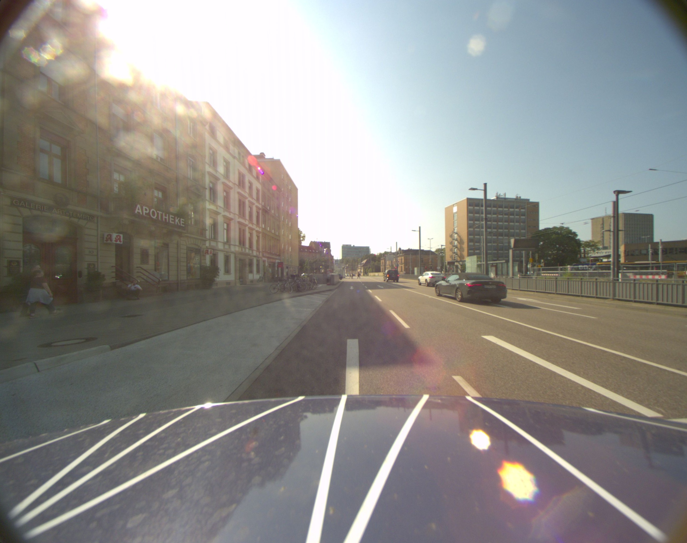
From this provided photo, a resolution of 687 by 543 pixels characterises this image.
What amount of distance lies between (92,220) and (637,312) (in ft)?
78.9

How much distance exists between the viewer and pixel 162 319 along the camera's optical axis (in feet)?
27.0

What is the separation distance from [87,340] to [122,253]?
11.9m

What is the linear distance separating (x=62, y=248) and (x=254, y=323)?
11.0m

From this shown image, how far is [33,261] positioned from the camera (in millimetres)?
11848

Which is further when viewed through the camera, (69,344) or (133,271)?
(133,271)

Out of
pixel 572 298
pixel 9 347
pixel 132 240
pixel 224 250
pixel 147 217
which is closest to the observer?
pixel 9 347

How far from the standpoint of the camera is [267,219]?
38357 millimetres

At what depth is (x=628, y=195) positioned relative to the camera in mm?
10058

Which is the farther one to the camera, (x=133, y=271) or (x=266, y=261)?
(x=266, y=261)

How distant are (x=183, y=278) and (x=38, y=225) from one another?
28.9 ft

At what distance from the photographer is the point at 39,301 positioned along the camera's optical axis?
7976mm

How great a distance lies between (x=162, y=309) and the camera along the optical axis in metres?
10.6

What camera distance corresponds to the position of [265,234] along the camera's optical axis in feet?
122

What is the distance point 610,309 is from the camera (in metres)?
9.79

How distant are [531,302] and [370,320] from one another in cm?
970

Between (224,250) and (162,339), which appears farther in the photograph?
(224,250)

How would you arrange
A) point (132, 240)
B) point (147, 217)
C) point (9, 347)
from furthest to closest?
point (147, 217), point (132, 240), point (9, 347)

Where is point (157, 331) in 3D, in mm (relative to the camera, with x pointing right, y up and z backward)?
(-5043, -1542, -6505)

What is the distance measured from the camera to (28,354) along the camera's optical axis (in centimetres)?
466

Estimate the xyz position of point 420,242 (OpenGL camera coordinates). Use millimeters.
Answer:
(12600, 5256, -40135)

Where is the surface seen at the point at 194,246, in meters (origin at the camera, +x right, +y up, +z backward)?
(-12.67, 2.34, -20.28)

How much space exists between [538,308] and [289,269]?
4543cm
